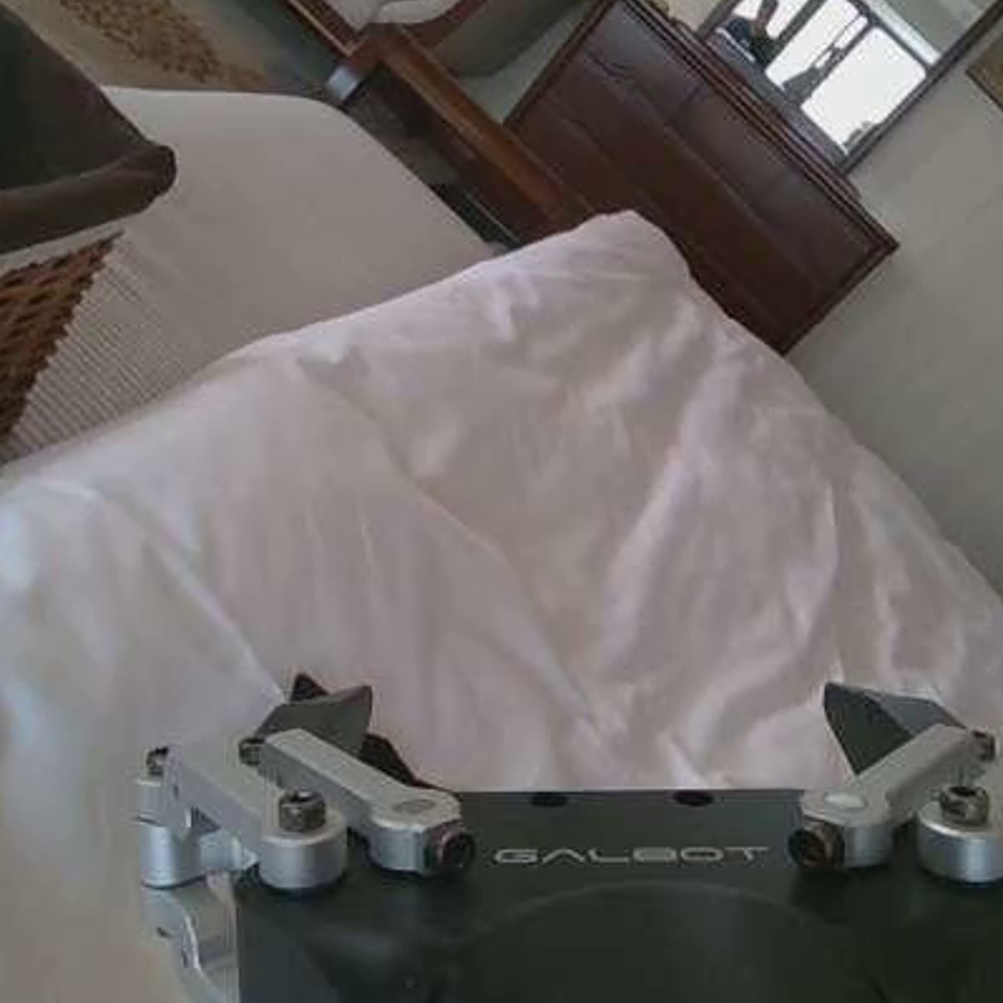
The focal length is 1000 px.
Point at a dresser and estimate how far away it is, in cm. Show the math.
Position in the image: (639, 119)
Endpoints: (563, 50), (835, 300)
Apparent span = sqrt((835 - 563)**2 + (300 - 50)**2) = 369 px
True span ~ 111.9 cm
Distance = focal length * true span / apparent span = 1000 * 111.9 / 369 = 303.3 cm
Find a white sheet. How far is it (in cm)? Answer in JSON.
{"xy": [524, 496], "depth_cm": 66.0}
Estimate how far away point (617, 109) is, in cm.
299.3
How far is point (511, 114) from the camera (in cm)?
306.7
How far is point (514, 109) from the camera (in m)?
3.07
